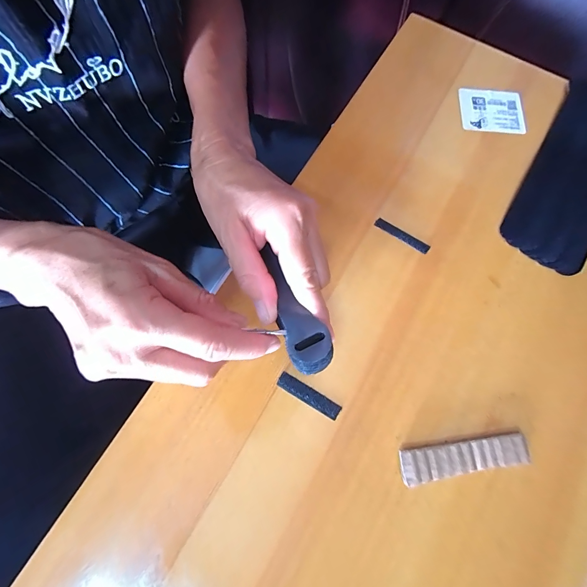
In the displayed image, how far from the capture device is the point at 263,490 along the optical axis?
206mm

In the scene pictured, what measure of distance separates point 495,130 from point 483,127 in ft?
0.04

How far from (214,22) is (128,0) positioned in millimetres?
87

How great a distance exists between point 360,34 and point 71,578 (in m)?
0.68

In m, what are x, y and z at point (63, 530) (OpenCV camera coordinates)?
(-0.138, 0.142, 0.194)

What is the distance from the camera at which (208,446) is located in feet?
0.69

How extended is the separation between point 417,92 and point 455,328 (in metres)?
0.23

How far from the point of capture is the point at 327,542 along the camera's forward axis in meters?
0.20

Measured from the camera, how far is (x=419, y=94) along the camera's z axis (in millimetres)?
304

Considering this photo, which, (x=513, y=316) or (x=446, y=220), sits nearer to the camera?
(x=513, y=316)

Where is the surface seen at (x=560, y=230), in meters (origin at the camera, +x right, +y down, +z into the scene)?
(0.213, -0.051, 0.258)

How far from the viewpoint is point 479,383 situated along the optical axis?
0.23 metres

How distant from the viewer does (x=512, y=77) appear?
1.051 ft

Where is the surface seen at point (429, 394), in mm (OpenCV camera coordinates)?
(95, 71, 225)

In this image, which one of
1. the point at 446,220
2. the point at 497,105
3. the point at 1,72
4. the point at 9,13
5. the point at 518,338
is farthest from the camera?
the point at 497,105

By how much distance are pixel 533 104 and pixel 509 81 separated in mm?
33

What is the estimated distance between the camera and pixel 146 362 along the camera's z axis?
16.9 cm

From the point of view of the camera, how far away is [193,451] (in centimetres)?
20.9

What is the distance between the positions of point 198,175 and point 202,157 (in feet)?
0.05

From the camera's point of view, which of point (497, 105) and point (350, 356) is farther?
point (497, 105)

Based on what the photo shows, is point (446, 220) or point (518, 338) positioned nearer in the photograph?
point (518, 338)

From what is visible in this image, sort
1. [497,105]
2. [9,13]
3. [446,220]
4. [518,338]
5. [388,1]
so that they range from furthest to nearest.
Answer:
[388,1] > [497,105] > [446,220] > [518,338] > [9,13]

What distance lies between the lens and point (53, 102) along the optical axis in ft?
0.67
